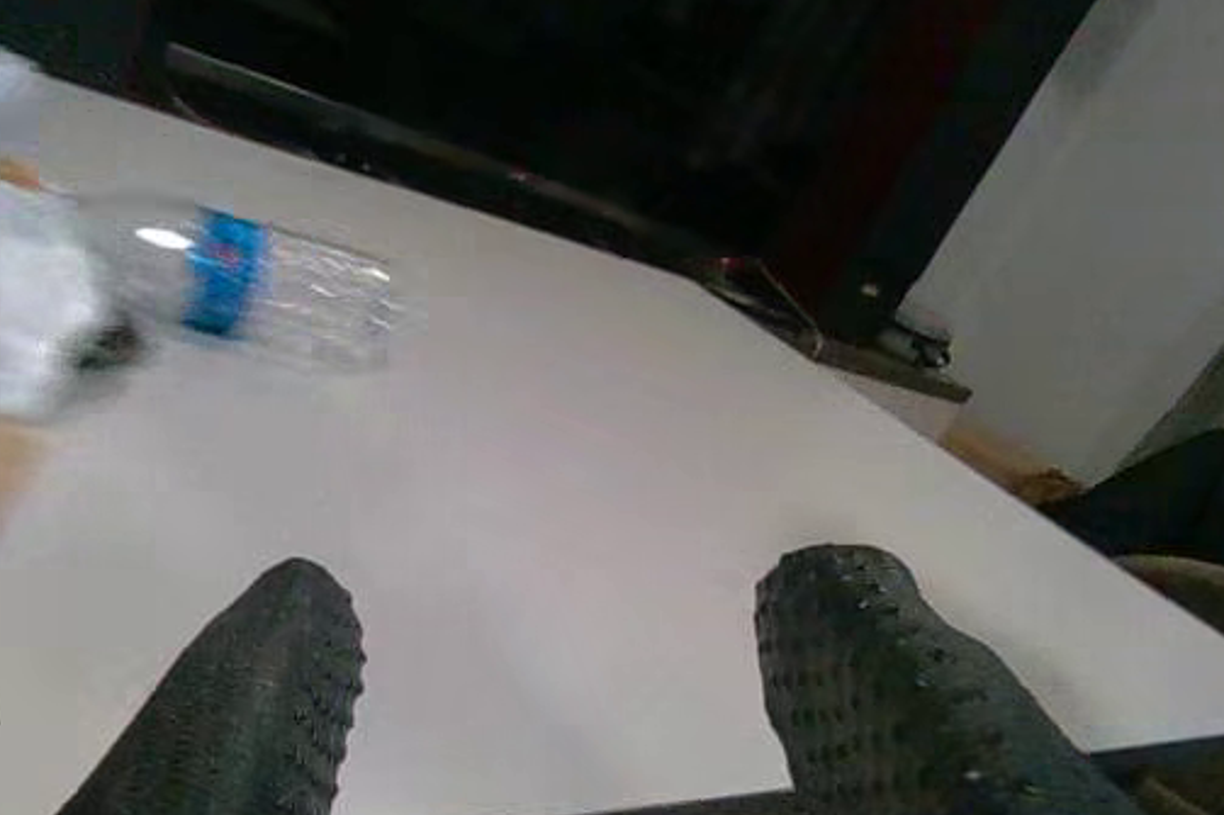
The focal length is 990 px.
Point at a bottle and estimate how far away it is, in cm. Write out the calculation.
Pixel: (188, 263)
Edge pixels: (217, 338), (251, 223)
Size in the image = sqrt((251 - 217)**2 + (338 - 223)**2) = 120 px
True size ~ 5.0 cm
Depth = focal length * true size / size in the image = 990 * 5.0 / 120 = 41.2 cm
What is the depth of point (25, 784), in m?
0.198
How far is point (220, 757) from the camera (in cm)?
6.7
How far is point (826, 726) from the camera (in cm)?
8.6
